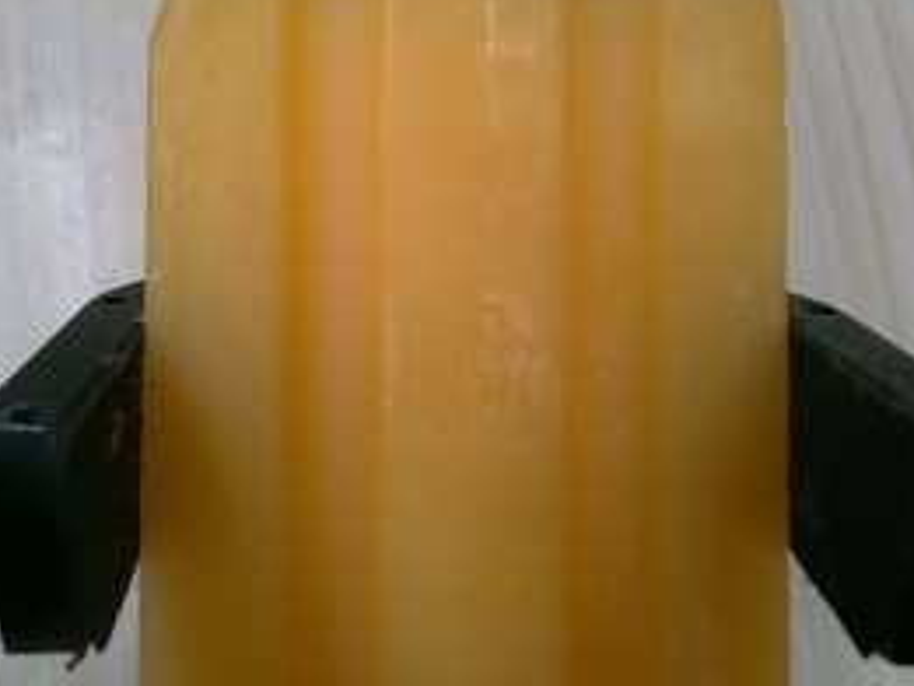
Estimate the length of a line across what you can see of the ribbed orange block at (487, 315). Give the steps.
Real span ≈ 6.8 cm
Edges: (148, 315), (786, 315)
Span in pixels = 786 - 148 = 638 px
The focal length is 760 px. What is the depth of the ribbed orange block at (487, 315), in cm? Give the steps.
Depth = focal length · real span / span in pixels = 760 · 6.8 / 638 = 8.1 cm
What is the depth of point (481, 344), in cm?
7.8
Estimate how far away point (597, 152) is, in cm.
8.0
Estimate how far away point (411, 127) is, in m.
0.078
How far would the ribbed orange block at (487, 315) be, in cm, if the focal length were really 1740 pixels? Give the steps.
Depth = focal length · real span / span in pixels = 1740 · 6.8 / 638 = 18.5 cm
